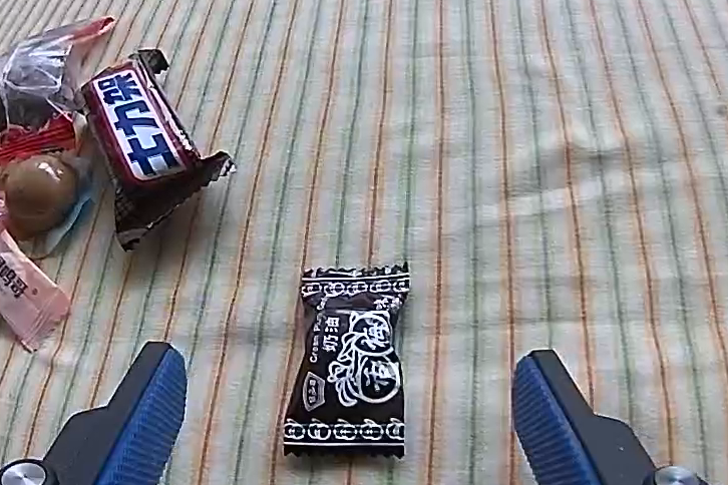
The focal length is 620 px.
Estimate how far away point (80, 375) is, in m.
0.164
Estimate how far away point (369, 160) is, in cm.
18.8
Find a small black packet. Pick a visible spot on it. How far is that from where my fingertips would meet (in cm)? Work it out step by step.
Where the fingertips would meet: at (348, 371), depth ≈ 12.9 cm
Small black packet: at (348, 405), depth ≈ 13.9 cm
Forward = object depth - fingertip depth = 13.9 - 12.9 = 1.0 cm
Right of the fingertips ≈ 0.0 cm
Down from the fingertips ≈ 1.1 cm
Straight-line distance = sqrt(forward^2 + right^2 + down^2) = sqrt(1.0^2 + 0.0^2 + 1.1^2) = 1.5 cm
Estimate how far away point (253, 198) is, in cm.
18.9
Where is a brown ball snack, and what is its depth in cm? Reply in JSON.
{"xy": [41, 187], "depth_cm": 19.3}
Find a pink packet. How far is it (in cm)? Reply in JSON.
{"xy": [30, 301], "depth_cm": 17.9}
